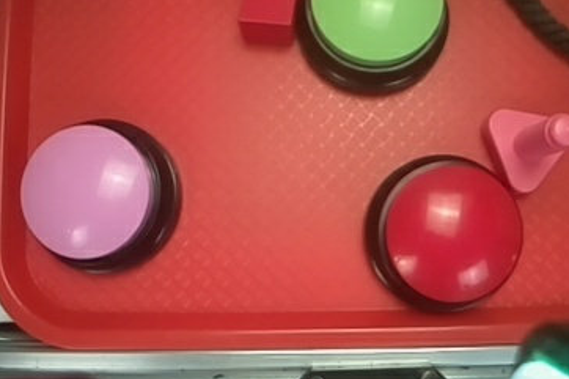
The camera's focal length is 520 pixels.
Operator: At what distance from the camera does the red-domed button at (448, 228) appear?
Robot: around 26.3 cm
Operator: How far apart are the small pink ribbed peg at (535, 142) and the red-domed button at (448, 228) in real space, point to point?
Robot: around 6.8 cm
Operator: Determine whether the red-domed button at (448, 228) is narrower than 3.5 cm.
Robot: no
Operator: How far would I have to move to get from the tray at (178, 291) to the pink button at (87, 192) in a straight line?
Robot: around 7.2 cm
